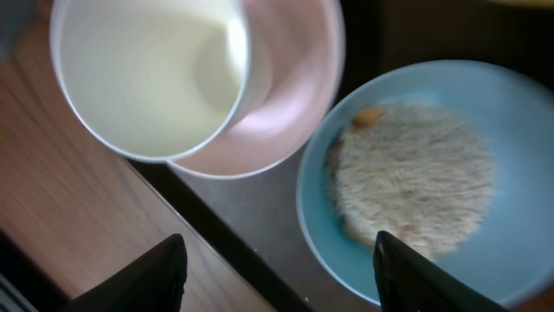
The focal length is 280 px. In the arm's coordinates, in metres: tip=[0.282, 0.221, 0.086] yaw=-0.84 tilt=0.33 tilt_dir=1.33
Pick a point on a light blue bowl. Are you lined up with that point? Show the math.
Light blue bowl: pixel (500, 263)
Spot straight below the gripper: (300, 189)
Gap right in the picture ≈ 0.108 m
Gap up in the picture ≈ -0.030 m
Picture right, in the arm's axes = (cos(yaw), sin(yaw)) = (cos(-0.84), sin(-0.84)) = (0.667, -0.745)
Picture up, in the arm's axes = (-sin(yaw), cos(yaw)) = (0.745, 0.667)
Move = gap right × picture right + gap up × picture up = 0.108 × (0.667, -0.745) + (-0.030) × (0.745, 0.667) = (0.050, -0.100) m
New position = tip + move = (0.282, 0.221) + (0.050, -0.100) = (0.332, 0.121) m
Length of the move = √(0.050² + (-0.100)²) = 0.112 m
Lined up (within 0.02 m)? 0.112 ≥ 0.02, so no
